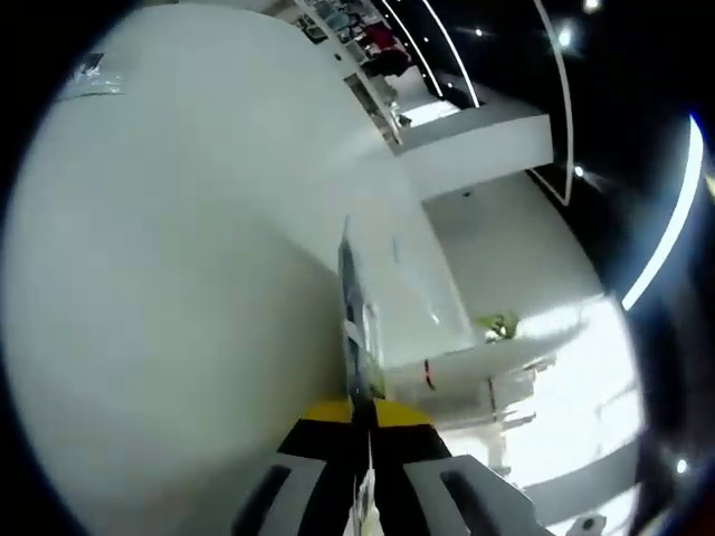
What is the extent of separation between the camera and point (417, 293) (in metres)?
0.401

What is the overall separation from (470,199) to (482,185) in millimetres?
338

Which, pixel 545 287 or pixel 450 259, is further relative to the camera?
pixel 450 259

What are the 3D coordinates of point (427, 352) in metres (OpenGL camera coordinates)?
(0.092, -0.093, -0.354)

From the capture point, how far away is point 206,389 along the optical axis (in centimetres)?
6.7

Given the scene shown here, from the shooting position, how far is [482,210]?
2.804m

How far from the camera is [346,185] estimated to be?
25.4 cm

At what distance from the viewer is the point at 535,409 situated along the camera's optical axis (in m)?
1.641

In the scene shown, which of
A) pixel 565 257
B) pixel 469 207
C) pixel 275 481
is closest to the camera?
pixel 275 481

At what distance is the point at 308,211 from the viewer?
167 mm

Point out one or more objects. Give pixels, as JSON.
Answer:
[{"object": "thin flat packet", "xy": [353, 318]}]

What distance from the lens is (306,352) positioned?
0.410 ft

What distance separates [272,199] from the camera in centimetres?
13.2

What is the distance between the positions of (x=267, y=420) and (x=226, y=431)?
22 mm

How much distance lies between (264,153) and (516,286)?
8.992 feet

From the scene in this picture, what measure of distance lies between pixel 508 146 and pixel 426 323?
260.1 cm

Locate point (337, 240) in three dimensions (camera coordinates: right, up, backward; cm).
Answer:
(-2.6, 4.4, -19.6)

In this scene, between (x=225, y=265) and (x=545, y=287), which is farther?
(x=545, y=287)
